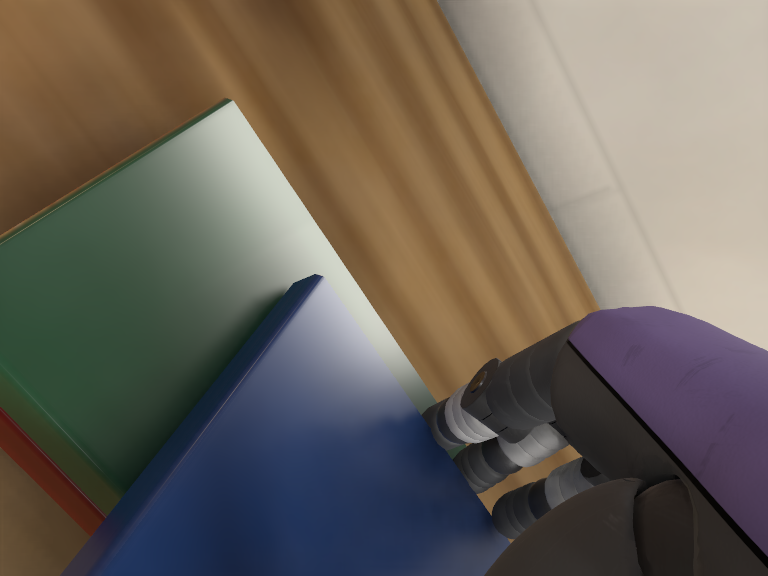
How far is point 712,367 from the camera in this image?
3.45 inches

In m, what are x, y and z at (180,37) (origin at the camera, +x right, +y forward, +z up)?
(-0.065, 0.210, 0.080)

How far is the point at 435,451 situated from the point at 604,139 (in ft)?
1.03

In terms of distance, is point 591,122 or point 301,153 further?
point 591,122

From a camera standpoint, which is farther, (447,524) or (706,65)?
(706,65)

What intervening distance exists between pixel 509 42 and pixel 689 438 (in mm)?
389

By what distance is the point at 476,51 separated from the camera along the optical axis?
433 mm

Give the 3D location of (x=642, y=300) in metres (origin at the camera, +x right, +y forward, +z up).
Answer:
(0.193, 0.492, -0.009)

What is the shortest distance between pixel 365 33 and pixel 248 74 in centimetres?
10.1

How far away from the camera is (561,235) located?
48.5 cm

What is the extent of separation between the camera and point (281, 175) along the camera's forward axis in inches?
7.53

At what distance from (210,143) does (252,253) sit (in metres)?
0.03

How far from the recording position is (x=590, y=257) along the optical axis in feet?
1.60

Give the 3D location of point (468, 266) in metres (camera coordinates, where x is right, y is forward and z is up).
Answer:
(0.042, 0.328, 0.011)

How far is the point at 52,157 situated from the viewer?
0.528 ft

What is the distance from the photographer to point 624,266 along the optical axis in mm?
482

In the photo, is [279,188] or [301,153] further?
[301,153]

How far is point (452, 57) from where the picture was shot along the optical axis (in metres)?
0.40

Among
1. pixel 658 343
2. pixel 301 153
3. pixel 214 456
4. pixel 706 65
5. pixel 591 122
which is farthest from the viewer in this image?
pixel 591 122

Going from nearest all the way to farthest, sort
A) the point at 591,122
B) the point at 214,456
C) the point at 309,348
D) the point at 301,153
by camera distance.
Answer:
the point at 214,456, the point at 309,348, the point at 301,153, the point at 591,122

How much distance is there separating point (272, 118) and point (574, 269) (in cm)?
28.9

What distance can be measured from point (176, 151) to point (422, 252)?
0.494 feet

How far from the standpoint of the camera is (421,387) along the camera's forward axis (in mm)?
217
